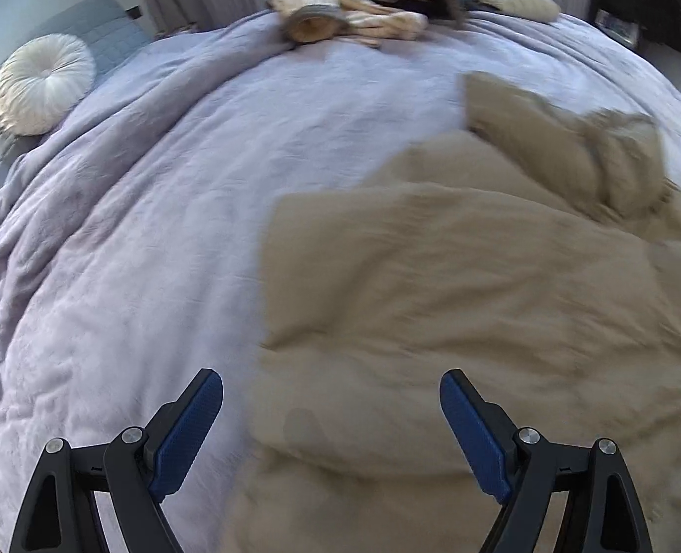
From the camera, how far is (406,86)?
329 millimetres

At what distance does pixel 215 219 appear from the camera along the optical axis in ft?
0.872

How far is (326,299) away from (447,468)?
10.5 centimetres

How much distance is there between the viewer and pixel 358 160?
26.3 cm

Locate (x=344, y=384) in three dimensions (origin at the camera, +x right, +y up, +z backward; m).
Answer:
(0.002, -0.052, -0.141)

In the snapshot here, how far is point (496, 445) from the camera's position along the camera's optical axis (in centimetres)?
6.4

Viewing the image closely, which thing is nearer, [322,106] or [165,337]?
[165,337]

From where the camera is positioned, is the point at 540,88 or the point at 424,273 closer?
the point at 424,273

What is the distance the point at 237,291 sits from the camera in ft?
0.720

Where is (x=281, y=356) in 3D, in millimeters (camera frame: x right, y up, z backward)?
(-32, -43, -160)

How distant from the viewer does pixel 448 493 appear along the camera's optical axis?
0.112m

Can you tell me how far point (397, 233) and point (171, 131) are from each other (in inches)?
15.70

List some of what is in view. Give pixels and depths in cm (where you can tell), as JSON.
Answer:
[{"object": "lilac blanket", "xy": [139, 258], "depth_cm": 26.4}, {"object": "round white pleated cushion", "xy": [43, 83]}]

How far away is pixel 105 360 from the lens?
0.667ft

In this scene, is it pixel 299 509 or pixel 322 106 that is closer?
pixel 299 509

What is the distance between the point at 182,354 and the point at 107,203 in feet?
0.893

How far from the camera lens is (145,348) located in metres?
0.205

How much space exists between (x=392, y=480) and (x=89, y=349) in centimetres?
28.0
